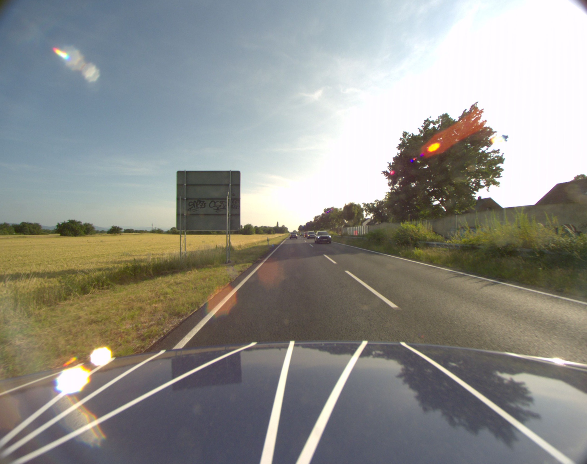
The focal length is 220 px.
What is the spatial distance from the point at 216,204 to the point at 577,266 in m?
13.7

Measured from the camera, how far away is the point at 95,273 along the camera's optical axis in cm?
905

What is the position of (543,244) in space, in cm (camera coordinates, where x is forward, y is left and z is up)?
(726, -840, -42)

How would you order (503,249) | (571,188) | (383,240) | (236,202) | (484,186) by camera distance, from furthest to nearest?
(571,188) > (484,186) > (383,240) > (236,202) > (503,249)

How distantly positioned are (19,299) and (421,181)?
39.8m

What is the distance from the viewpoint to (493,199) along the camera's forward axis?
50712 mm

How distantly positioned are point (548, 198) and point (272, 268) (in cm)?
5210

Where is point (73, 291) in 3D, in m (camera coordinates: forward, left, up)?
(6.61, 6.83, -1.85)

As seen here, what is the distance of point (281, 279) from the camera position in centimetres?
758

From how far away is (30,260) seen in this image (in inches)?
586

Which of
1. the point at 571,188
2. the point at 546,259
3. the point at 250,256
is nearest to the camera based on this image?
the point at 546,259

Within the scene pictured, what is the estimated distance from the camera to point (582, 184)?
111 feet

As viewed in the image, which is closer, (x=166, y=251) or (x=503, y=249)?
(x=503, y=249)

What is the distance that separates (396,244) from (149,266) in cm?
1604

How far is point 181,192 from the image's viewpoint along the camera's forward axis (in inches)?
453

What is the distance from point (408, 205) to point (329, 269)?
42.8 meters

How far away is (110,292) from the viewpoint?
7.68 m

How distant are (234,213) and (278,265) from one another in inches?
149

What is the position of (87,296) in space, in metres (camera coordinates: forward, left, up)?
(7.09, 6.84, -2.16)

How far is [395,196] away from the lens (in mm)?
45697

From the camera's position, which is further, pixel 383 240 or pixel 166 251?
pixel 166 251

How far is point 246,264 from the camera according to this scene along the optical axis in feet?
36.9

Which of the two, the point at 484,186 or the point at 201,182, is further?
the point at 484,186
